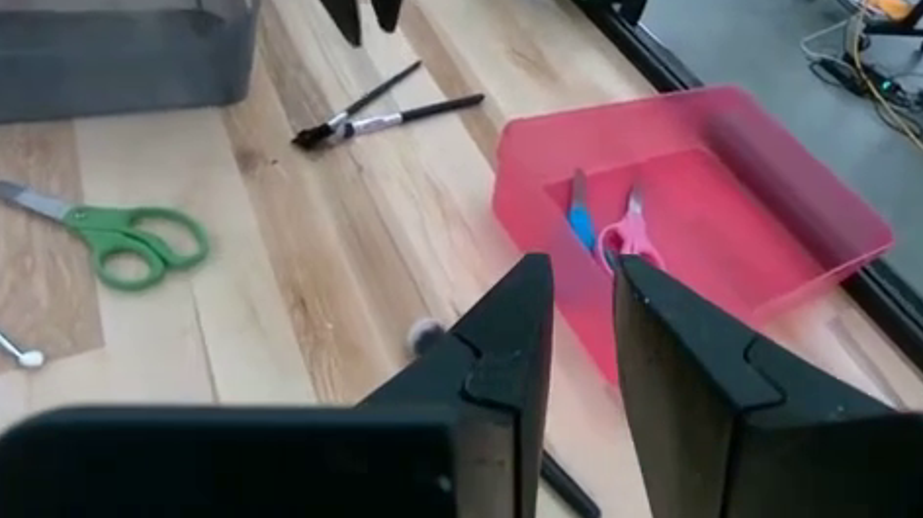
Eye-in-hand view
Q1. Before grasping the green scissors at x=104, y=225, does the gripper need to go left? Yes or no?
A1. Yes

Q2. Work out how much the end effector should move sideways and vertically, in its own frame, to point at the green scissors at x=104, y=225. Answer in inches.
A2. Left: 9.9in / down: 3.9in

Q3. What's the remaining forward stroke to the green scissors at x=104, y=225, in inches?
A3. About 9.1in

